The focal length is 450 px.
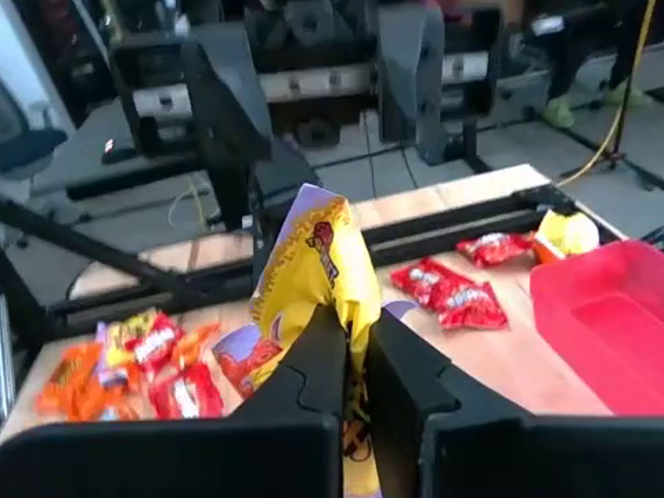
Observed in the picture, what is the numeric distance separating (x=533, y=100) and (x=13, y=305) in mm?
3357

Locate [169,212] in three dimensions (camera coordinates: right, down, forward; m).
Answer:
(-1.009, -0.228, 2.746)

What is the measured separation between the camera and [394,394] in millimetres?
71

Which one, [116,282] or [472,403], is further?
[116,282]

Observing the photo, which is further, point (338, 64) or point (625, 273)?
point (625, 273)

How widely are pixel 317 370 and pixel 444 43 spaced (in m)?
0.196

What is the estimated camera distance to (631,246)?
0.462 metres

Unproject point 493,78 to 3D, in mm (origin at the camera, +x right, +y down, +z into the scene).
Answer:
(78, -83, 219)

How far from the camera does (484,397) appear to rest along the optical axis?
0.063m

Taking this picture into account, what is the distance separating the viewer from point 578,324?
387 millimetres

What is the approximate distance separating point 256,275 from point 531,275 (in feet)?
1.087

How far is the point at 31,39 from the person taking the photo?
9.418ft

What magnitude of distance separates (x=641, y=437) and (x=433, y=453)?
2.5 centimetres

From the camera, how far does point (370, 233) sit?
2.116ft

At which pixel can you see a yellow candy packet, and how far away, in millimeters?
(316, 270), 110 millimeters

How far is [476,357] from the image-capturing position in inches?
17.99

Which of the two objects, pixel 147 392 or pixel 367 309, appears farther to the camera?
pixel 147 392

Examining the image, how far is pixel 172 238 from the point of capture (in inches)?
97.24
